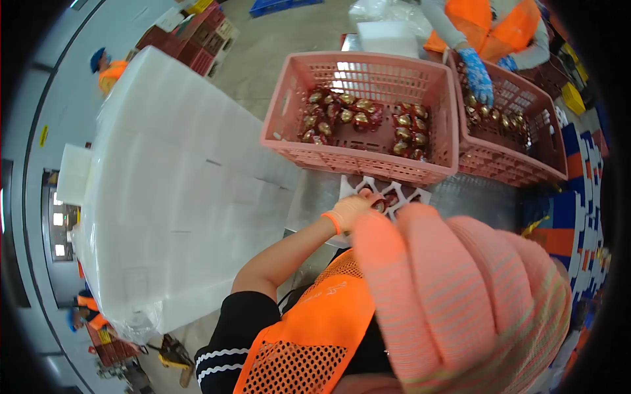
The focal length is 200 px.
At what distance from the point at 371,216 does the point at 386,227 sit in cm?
4.3

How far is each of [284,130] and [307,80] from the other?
0.22 metres

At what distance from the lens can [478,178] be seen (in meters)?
0.50

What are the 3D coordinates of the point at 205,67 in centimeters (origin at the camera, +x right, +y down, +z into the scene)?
(-128.2, -167.0, 181.1)

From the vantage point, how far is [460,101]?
1.104 ft

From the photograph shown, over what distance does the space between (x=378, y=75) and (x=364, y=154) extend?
1.781ft

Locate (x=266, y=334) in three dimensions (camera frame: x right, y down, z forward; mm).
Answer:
(-50, 153, 196)

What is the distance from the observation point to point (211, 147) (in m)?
0.56

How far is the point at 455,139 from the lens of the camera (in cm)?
33.5

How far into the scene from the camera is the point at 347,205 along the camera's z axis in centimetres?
46.8

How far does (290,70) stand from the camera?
0.49 metres

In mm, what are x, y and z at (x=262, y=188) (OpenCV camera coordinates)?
(-215, -68, 899)

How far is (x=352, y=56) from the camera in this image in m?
0.44

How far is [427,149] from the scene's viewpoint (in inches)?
21.07

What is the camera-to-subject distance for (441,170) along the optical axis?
0.36 meters
